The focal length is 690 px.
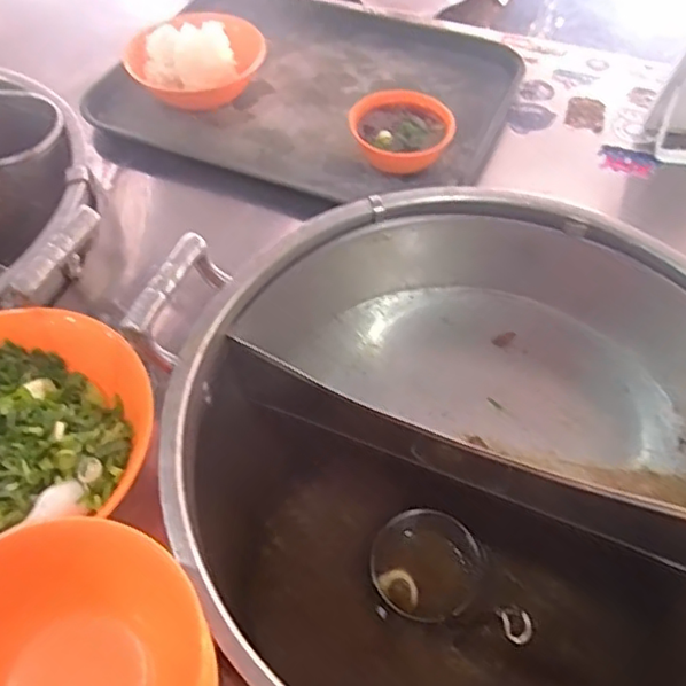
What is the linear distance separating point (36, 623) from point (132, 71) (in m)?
0.602

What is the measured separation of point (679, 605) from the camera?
2.223 feet

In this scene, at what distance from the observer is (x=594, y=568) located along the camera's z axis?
29.15 inches

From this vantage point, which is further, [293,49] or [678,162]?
[293,49]

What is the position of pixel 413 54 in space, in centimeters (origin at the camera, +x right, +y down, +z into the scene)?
(8.8, -35.8, 86.1)

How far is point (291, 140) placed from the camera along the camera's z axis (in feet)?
2.535

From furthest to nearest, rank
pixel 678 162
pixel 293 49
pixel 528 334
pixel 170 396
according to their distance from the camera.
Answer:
pixel 293 49 > pixel 678 162 > pixel 528 334 > pixel 170 396

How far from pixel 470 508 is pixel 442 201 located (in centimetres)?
37.1

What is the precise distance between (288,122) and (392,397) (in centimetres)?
34.8

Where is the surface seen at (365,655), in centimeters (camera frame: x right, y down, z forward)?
(2.3, 32.8, 72.9)

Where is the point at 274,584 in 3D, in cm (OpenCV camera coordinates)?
(-7.4, 26.2, 75.3)

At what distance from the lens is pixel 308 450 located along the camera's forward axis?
833mm

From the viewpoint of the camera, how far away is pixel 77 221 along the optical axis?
0.580m

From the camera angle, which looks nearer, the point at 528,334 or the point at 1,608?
the point at 1,608

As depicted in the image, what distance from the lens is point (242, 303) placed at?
56.7 cm

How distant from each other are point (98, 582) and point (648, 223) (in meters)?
0.667

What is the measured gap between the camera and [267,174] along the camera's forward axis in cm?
74.8

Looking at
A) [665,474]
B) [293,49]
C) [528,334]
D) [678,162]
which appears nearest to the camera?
[665,474]

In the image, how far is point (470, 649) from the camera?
72.4cm

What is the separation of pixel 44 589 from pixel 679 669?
57.4 centimetres

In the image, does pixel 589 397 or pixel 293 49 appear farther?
pixel 293 49

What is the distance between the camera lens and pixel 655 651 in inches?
26.42

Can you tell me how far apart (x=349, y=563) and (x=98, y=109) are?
1.961ft
